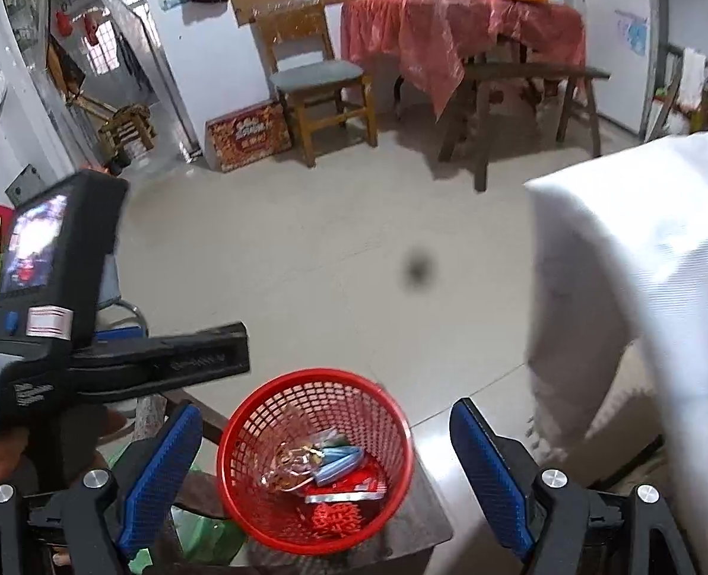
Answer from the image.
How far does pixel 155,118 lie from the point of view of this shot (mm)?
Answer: 2326 mm
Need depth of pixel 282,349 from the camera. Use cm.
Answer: 101.5 cm
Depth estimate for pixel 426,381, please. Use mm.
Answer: 858 mm
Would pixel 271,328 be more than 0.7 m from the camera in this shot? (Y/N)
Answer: Y
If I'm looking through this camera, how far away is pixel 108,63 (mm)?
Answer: 1874 mm
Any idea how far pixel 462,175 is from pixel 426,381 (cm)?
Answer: 86.1 cm
